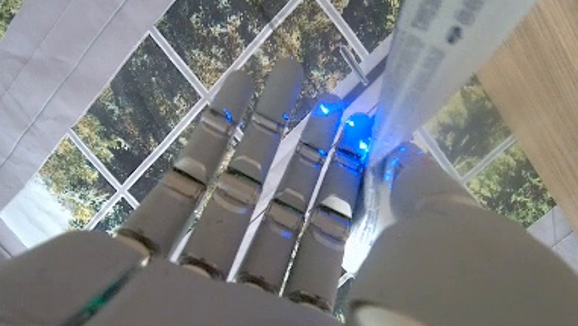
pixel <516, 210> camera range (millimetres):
506
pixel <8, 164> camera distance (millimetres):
540
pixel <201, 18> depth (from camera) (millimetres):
491
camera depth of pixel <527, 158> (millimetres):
495
